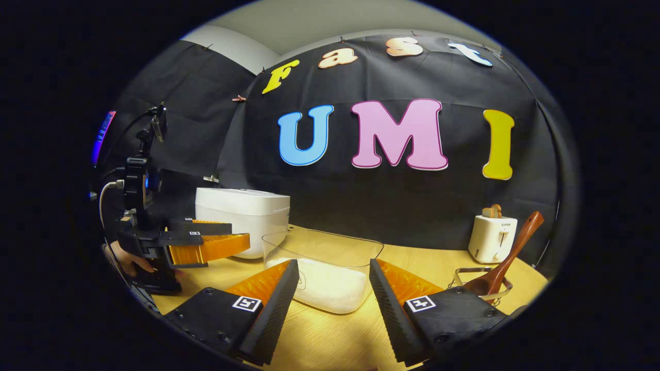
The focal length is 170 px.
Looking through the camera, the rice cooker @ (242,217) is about 0.34m away.
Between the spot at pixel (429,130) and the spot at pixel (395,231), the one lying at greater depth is the spot at pixel (395,231).
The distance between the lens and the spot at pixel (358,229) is 0.66m.
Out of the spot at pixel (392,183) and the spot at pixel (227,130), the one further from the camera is the spot at pixel (227,130).
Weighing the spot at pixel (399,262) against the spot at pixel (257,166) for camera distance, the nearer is the spot at pixel (399,262).
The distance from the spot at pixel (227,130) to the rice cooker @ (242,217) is 0.94m.
